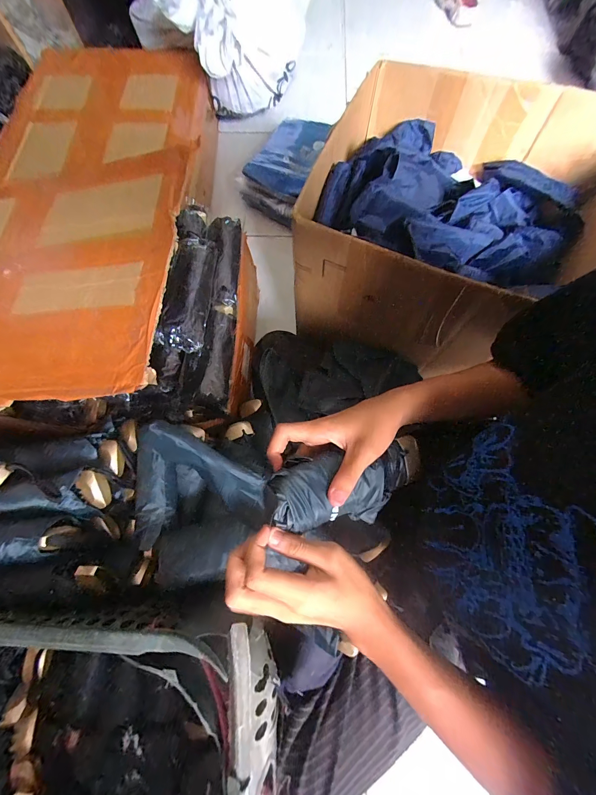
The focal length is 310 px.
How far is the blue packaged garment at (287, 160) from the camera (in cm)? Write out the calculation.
Edge pixels: (304, 120), (267, 193)
True size ≈ 21.2 cm
Size in pixels = √((304 - 267)² + (193 - 120)²) = 82 px
Depth = focal length · true size / size in pixels = 310 · 21.2 / 82 = 80.1 cm
